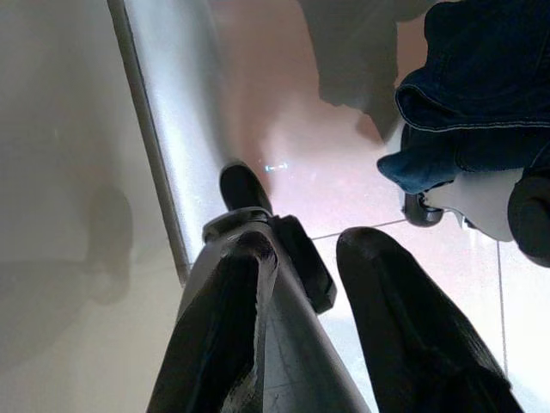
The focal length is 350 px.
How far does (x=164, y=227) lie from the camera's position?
1.802 feet

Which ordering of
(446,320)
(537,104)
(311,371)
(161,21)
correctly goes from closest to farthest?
(446,320)
(311,371)
(537,104)
(161,21)

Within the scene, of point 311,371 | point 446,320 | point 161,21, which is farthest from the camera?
point 161,21

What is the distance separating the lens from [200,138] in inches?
22.94

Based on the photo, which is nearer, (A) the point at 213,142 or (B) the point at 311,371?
(B) the point at 311,371

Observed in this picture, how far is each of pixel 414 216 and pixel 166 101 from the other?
0.46 m

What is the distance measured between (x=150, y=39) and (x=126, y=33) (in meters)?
0.04

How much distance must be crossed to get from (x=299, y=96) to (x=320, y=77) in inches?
1.77

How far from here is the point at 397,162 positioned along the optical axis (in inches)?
14.65

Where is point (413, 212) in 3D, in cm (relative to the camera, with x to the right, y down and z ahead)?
(23.5, 0.9, 60.3)

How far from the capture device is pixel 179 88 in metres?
0.56

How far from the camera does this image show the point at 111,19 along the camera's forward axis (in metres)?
0.48

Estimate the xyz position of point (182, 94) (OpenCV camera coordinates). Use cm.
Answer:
(-15.3, -18.2, 56.3)

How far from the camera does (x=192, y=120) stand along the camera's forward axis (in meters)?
0.57

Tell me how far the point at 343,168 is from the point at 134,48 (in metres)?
0.38

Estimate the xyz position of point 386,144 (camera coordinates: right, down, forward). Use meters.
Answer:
(0.184, -0.105, 0.592)

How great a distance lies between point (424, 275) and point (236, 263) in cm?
4.1

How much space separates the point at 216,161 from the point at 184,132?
7.1 centimetres

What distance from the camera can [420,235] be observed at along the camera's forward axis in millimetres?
630

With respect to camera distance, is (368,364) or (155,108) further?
(155,108)

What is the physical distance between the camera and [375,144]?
0.59m

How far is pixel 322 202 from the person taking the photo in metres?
0.61
